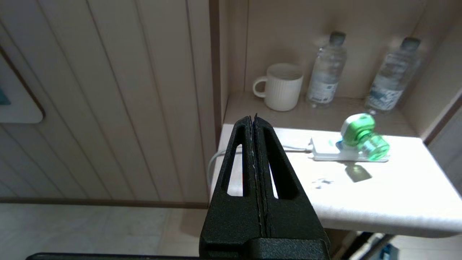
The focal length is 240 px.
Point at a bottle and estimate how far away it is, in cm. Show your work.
Position in the image: (331, 60)
Edge pixels: (316, 106), (339, 31)
Size in the image = √((339 - 316)² + (106 - 31)²) = 78 px
True size ≈ 18.2 cm
Depth = focal length × true size / size in the image = 240 × 18.2 / 78 = 56.0 cm
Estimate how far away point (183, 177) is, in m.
1.03
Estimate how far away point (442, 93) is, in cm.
49.5
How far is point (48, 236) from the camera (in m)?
1.12
